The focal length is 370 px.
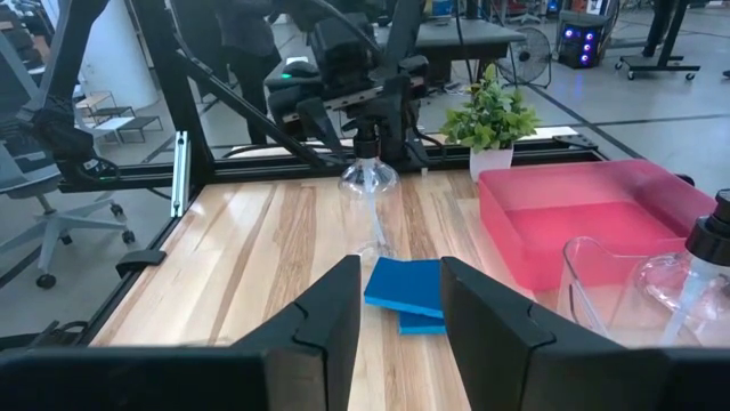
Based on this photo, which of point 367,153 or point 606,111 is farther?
point 606,111

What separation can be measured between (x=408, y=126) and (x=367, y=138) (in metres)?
0.284

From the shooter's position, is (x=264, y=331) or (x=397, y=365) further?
(x=397, y=365)

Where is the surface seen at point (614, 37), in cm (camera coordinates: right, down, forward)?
(305.4, -207.5, 449.9)

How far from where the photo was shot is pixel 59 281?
1.684 m

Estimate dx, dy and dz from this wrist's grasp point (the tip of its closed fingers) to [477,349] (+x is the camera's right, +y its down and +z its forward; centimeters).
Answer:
(1.3, 1.2, -3.1)

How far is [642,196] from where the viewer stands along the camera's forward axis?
551 millimetres

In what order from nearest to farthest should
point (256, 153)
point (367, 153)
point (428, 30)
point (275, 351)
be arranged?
point (275, 351) < point (367, 153) < point (256, 153) < point (428, 30)

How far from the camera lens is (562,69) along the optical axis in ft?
14.463

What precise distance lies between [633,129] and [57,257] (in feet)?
12.568

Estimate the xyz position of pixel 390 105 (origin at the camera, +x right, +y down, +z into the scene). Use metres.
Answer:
(0.030, -0.117, 0.431)

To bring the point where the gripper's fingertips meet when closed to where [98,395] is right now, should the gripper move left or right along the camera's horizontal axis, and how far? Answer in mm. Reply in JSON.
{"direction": "left", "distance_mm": 37}

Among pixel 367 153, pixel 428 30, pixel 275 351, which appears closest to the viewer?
pixel 275 351

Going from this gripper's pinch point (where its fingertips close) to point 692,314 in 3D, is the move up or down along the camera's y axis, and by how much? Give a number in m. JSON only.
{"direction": "down", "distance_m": 0.056}

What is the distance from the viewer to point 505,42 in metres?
1.078

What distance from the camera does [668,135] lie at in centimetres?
270.6

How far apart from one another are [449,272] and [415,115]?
0.610 metres

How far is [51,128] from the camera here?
61.2 cm

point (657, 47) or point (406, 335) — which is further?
point (657, 47)

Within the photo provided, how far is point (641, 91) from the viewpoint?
11.668 ft

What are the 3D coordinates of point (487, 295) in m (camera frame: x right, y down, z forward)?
(0.026, 0.019, 0.078)

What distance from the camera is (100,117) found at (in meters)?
3.176

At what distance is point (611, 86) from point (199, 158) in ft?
14.192

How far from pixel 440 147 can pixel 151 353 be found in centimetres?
71.1

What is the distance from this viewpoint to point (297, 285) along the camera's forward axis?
1.507 feet

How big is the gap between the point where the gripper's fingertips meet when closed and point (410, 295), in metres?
0.307

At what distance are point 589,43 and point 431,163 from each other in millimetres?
4673
